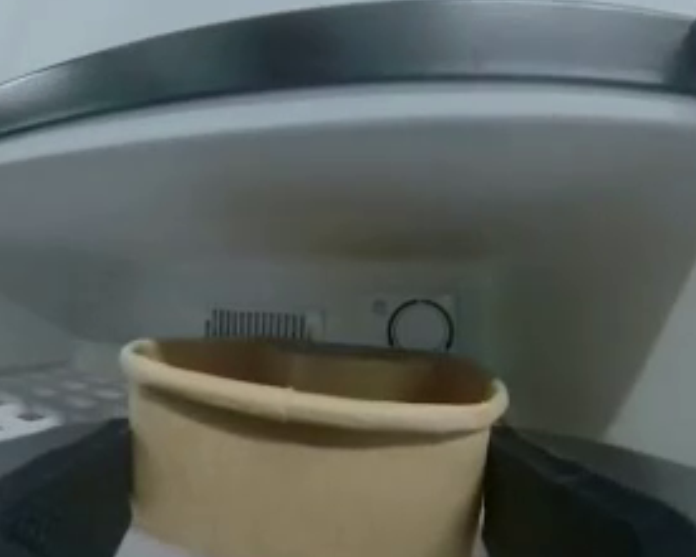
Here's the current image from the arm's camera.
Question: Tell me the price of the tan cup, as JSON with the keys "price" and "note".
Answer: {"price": null, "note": "The price can't be told from the photo."}

Question: Tell me how far into the scene the point at column 301, row 485 sits, measured from the camera. Reply in plain English.
Answer: Estimated at 6.8 centimeters.

Question: which one closer to camera, the point at column 533, row 165 or the point at column 177, row 293? Reply in plain English.
Answer: the point at column 533, row 165

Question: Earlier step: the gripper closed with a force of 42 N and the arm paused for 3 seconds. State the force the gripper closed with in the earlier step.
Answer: 42 N

Question: The container at column 306, row 465 — depth? Reply in plain English.
Answer: It's 6.7 centimeters away.

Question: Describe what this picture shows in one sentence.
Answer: A tan, paper-like cup with a rolled rim is held between dark gripper fingers, in front of a pale surface with a slotted vent and a dark ring, below a curved grey band.

